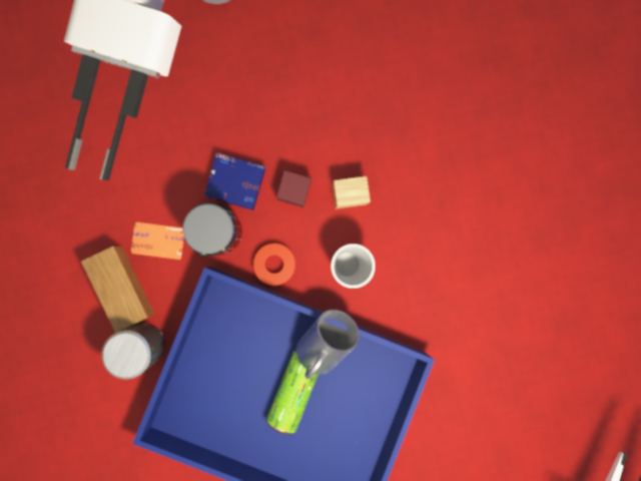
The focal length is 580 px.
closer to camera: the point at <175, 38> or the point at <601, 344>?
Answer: The point at <175, 38>.
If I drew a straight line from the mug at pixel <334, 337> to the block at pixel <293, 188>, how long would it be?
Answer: Approximately 255 mm.
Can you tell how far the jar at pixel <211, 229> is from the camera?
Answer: Approximately 880 mm.
